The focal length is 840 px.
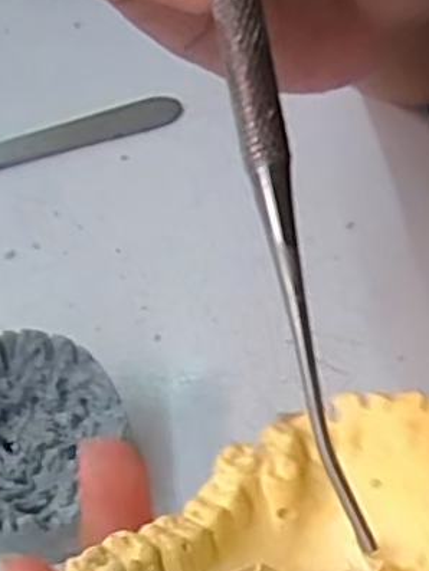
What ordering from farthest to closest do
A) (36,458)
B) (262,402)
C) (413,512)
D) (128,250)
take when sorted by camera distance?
(128,250) → (262,402) → (36,458) → (413,512)

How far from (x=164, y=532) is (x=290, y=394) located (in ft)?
0.38

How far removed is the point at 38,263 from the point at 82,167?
41 mm

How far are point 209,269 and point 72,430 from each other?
0.229ft

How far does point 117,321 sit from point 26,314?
0.03m

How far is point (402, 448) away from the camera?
0.13 m

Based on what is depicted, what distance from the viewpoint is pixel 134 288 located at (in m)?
0.25

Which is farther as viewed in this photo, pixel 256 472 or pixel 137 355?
pixel 137 355

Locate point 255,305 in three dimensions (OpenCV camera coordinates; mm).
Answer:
(12, 6, 247)

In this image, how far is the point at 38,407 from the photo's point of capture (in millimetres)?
211

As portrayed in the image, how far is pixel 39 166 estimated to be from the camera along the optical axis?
0.28 metres

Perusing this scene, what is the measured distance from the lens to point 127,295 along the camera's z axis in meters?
0.25

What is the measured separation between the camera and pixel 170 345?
23.9cm

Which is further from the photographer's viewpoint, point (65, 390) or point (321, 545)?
point (65, 390)

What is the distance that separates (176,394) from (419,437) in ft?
0.36

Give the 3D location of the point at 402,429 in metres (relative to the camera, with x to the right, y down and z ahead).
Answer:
(0.029, 0.022, 0.130)

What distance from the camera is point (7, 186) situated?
0.28 metres

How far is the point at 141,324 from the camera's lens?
0.797 ft

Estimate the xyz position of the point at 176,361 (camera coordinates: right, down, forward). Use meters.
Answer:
(-0.011, 0.022, 0.236)

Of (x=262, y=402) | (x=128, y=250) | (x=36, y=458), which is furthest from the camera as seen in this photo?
(x=128, y=250)

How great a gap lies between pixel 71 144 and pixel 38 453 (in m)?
0.12

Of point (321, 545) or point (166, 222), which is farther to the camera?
point (166, 222)

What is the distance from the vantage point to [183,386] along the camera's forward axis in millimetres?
230
